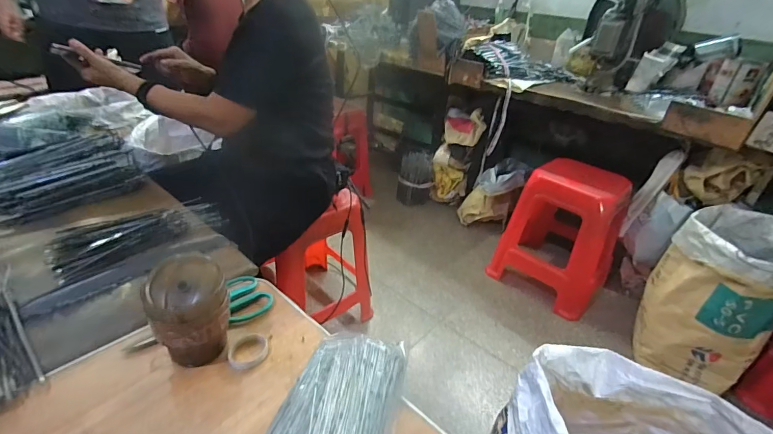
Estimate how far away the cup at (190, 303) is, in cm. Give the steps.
Opposite edges: (185, 253), (184, 367)
True size ≈ 13.5 cm
Apparent size = √((185 − 184)² + (367 − 253)²) = 114 px
Focal length ≈ 390 px
Distance = focal length × true size / apparent size = 390 × 13.5 / 114 = 46.2 cm
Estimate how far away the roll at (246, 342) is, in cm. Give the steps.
Opposite edges: (227, 352), (269, 352)
True size ≈ 5.2 cm
Apparent size = 269 − 227 = 42 px
Distance = focal length × true size / apparent size = 390 × 5.2 / 42 = 48.3 cm
